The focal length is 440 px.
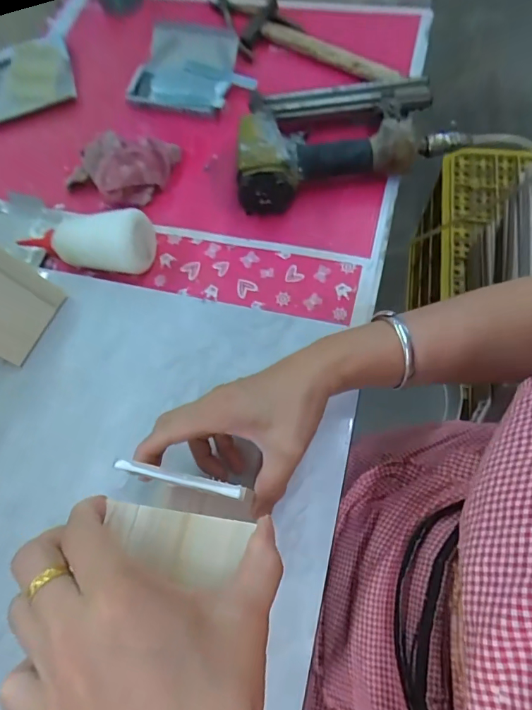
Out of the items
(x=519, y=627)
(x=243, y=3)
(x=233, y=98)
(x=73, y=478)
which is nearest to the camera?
(x=519, y=627)

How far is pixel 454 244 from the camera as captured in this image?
0.903m

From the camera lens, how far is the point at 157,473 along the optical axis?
0.902 feet

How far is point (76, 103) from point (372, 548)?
0.661 m

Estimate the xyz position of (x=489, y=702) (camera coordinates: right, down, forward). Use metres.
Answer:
(0.091, 0.142, 0.178)

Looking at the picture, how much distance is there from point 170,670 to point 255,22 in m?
0.744

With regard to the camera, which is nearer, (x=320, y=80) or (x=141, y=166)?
(x=141, y=166)

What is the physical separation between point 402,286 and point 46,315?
0.918m

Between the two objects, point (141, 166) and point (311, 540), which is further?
point (141, 166)

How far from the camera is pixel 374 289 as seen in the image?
452 millimetres

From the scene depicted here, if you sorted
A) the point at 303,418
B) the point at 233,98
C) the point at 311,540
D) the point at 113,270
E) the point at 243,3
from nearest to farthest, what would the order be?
the point at 303,418 < the point at 311,540 < the point at 113,270 < the point at 233,98 < the point at 243,3

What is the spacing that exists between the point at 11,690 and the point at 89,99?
65.0cm

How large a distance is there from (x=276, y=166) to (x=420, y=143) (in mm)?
156

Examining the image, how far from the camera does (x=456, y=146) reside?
481 mm

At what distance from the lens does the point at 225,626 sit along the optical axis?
7.54 inches

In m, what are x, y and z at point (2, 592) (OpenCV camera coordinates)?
(-0.224, 0.202, 0.372)

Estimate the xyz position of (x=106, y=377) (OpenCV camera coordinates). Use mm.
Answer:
(-153, 21, 419)

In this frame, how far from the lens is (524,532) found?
0.622ft

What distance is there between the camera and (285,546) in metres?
0.360

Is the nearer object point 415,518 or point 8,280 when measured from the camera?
point 415,518

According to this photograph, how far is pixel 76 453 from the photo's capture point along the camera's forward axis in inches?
15.99

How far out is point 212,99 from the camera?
56.9 centimetres

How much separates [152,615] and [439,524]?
254 mm
